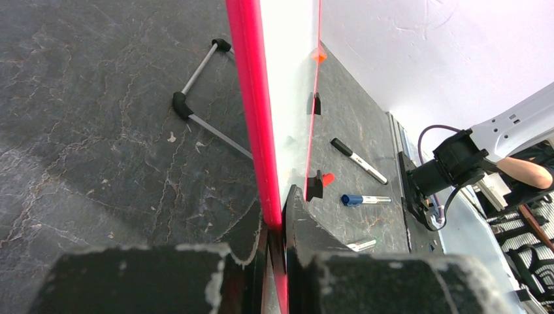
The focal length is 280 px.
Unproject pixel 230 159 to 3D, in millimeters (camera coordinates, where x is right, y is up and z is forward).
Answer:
(-47, -1, 261)

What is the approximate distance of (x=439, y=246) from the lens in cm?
53.2

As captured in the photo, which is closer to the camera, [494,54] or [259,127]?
[259,127]

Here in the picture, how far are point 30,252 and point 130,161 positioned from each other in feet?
0.246

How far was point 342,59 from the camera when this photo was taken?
78.0 cm

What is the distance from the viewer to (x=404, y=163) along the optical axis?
0.624 metres

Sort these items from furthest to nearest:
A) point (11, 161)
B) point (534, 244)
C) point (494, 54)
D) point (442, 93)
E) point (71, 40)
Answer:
1. point (534, 244)
2. point (442, 93)
3. point (494, 54)
4. point (71, 40)
5. point (11, 161)

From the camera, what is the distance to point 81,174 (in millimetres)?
166

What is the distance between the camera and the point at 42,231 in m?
0.140

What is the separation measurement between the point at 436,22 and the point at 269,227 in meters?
0.783

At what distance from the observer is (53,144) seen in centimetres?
16.4

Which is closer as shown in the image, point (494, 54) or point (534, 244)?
point (494, 54)

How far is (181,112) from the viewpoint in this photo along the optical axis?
245 mm

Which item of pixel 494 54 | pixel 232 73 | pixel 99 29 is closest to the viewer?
pixel 99 29

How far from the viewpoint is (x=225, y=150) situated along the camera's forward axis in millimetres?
262

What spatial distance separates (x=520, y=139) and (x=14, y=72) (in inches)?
24.22

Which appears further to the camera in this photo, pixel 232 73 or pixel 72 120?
pixel 232 73

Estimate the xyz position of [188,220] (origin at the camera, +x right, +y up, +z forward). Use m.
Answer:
(-0.066, -0.044, 0.199)

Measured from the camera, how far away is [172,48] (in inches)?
11.30

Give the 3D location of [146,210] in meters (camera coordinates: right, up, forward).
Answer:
(-0.087, -0.033, 0.182)

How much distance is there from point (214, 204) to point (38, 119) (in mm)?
123

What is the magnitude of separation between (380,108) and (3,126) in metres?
0.776
